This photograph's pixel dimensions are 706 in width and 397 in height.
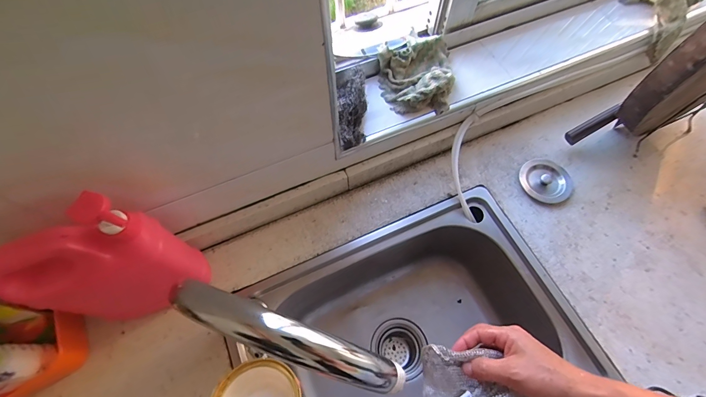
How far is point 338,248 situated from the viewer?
1.809 ft

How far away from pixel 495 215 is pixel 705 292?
32.1cm

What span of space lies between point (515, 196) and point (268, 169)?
43.4 cm

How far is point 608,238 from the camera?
55.4 cm

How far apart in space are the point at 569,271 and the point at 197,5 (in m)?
0.618

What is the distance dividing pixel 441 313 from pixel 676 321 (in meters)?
0.361

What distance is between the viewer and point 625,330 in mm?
487

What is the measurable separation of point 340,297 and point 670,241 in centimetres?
58.6

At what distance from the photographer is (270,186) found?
1.658 feet

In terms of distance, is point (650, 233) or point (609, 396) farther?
point (650, 233)

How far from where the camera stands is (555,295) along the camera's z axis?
518mm

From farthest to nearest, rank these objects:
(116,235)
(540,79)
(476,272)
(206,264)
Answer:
(476,272), (540,79), (206,264), (116,235)

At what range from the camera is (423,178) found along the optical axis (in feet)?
1.993

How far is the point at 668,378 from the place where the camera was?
1.495 ft

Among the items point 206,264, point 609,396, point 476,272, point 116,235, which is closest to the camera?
point 609,396

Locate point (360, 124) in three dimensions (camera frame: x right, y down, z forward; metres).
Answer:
(0.012, -0.116, 0.518)

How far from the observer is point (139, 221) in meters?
0.356

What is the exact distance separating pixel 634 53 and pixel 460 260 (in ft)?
1.675

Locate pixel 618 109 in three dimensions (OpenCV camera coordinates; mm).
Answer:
(437, -146, 542)

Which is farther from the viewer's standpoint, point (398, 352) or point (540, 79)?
point (398, 352)

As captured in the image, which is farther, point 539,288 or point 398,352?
point 398,352

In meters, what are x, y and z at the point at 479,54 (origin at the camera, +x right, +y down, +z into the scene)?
(0.238, -0.272, 0.622)

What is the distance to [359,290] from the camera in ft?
2.290
